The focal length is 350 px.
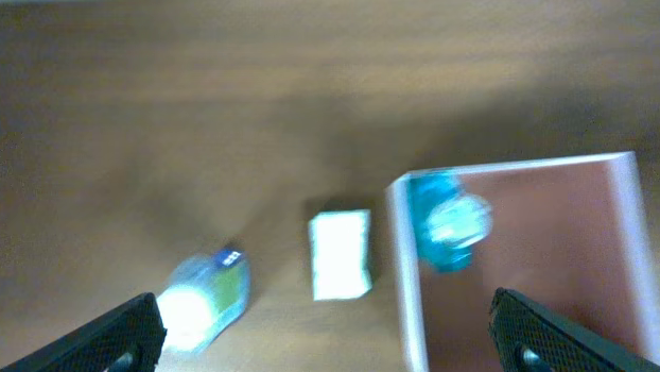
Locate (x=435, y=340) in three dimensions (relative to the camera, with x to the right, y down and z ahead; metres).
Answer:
(0.115, 0.169, 0.374)

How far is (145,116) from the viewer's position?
0.429 meters

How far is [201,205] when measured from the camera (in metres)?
0.412

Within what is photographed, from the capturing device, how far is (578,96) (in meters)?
0.389

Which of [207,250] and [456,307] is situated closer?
[456,307]

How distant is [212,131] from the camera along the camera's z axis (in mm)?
420

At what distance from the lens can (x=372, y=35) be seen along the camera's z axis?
415 mm

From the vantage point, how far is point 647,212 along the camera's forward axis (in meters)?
0.370

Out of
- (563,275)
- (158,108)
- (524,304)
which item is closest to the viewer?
(524,304)

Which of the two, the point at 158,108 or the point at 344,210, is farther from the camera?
the point at 158,108

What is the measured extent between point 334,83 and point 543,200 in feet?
0.892

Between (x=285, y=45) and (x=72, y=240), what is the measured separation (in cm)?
35.6

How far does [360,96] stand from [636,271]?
1.026 ft

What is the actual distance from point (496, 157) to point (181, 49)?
0.403 m

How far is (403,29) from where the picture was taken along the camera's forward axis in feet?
1.355

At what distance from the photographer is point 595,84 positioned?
1.274ft

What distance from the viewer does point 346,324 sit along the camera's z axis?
38.5 cm

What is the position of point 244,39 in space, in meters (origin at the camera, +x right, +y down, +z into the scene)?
(-0.106, -0.182, 0.428)

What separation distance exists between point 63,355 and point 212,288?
10.06 inches

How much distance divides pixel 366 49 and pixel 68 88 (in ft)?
1.264

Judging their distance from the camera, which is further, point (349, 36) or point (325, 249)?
point (349, 36)

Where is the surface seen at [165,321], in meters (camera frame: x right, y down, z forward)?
(-0.123, 0.101, 0.255)

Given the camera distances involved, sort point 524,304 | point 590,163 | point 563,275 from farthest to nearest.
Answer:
point 563,275, point 590,163, point 524,304
